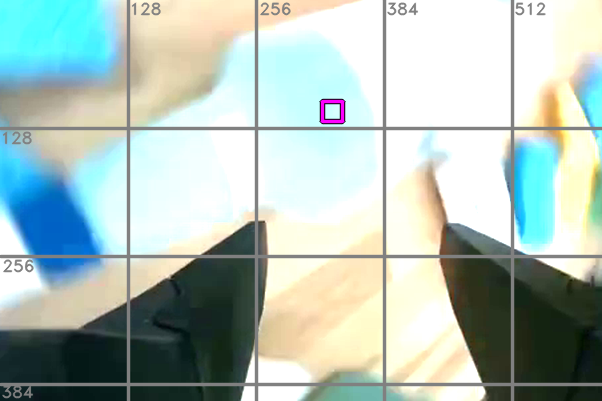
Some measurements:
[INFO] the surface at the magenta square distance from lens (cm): 16.2
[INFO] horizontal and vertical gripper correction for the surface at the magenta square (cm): 0.6 to the left; 2.0 up
